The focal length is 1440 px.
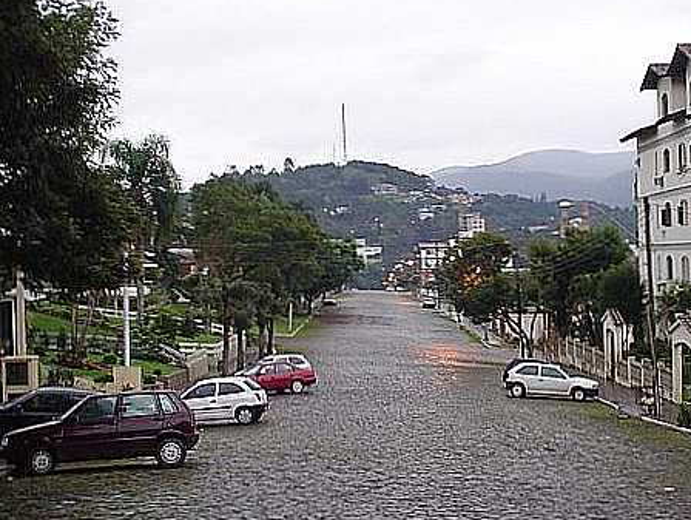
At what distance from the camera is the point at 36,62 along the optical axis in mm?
9780

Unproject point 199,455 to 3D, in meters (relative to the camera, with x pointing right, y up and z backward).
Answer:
(-1.41, -1.90, -14.08)

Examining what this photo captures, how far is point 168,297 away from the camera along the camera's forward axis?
2552 centimetres

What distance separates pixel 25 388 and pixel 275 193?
27629 mm

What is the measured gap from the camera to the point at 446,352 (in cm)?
3372

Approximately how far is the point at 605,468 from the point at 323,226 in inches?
1673

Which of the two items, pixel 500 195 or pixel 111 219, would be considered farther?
pixel 500 195

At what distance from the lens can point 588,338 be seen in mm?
30766

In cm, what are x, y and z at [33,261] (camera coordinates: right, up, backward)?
(-233, -1, -1087)

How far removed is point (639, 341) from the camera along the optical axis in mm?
25961

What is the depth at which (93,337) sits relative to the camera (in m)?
19.2

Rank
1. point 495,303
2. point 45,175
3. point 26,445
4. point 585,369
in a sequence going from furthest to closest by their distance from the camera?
point 495,303 → point 585,369 → point 26,445 → point 45,175

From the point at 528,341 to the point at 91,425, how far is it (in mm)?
23100

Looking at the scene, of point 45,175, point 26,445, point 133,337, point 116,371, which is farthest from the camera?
point 133,337

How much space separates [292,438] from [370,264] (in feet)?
167

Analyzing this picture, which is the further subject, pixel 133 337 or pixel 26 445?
pixel 133 337

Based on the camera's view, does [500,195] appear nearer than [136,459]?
No

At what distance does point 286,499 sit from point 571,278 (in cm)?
2301

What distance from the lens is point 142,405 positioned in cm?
1316

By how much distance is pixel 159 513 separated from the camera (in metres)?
9.83

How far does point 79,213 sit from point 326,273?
29.9 metres

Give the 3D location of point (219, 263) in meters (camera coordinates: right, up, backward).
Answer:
(-2.59, -0.07, -29.99)

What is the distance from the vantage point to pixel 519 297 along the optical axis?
118 ft
